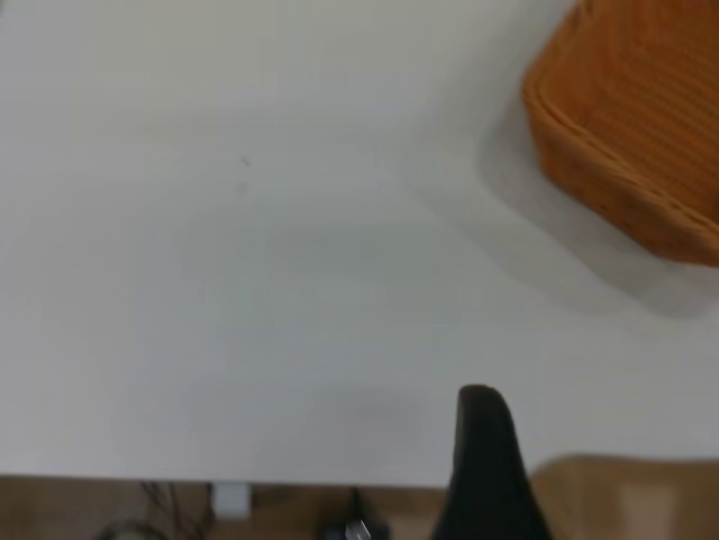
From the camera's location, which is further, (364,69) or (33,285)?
(364,69)

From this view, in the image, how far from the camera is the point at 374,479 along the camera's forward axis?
0.435m

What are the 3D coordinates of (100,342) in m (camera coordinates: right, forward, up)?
(-0.176, 0.459, -0.043)

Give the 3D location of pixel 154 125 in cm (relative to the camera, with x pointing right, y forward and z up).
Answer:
(-15.9, 52.0, 11.5)

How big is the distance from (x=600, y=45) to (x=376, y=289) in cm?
24.5

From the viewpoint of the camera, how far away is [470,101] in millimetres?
541

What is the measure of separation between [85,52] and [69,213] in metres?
0.139

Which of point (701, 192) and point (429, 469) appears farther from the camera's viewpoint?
point (701, 192)

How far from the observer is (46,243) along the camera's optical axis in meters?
0.482

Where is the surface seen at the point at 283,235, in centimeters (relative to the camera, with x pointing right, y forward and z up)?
(-6.0, 49.2, 3.1)

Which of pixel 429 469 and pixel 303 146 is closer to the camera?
pixel 429 469

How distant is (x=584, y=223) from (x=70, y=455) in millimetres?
383

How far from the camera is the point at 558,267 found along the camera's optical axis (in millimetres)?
493

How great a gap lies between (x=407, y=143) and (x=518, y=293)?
0.142m

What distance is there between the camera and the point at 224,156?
1.682ft

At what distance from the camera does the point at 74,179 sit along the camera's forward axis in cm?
50.0

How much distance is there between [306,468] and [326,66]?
12.13 inches

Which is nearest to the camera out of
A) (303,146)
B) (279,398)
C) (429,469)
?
(429,469)

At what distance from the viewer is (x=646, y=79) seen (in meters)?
0.538

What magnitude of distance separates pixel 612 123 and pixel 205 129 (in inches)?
12.14

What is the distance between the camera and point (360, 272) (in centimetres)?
48.5

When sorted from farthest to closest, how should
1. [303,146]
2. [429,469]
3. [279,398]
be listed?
[303,146] > [279,398] > [429,469]

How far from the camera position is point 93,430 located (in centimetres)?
43.9
